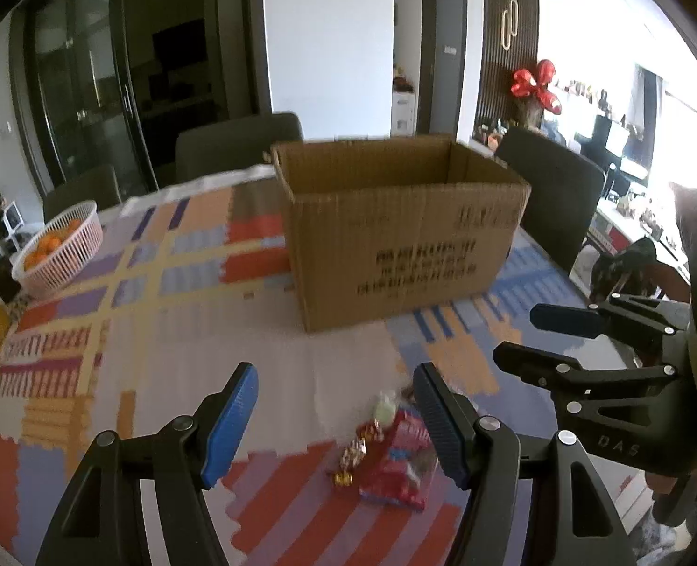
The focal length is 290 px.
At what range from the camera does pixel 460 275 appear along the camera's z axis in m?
0.283

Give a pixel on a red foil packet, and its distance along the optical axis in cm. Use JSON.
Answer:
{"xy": [397, 466], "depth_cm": 18.1}

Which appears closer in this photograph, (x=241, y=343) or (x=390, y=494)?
(x=390, y=494)

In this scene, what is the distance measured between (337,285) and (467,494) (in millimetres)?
213

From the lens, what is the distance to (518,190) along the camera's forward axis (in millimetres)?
221

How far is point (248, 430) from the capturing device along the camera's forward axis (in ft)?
0.698

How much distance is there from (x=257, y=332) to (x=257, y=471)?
14.5cm

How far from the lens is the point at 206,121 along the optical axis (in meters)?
2.427

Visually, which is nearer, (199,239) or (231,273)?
(231,273)

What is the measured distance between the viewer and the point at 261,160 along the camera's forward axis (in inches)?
27.73

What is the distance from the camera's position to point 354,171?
0.324 metres

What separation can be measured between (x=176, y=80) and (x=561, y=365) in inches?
141.37

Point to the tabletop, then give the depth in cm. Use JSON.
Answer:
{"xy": [162, 350], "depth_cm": 26.5}

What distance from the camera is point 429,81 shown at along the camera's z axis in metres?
2.762

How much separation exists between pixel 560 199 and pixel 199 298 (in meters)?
0.845

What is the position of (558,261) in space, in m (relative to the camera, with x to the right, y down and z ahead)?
(0.575, -0.064, 0.631)

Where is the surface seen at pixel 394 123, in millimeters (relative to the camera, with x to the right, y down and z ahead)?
(587, -1991, 3171)

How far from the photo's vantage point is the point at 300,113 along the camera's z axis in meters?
1.188

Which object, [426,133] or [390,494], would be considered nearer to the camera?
[390,494]
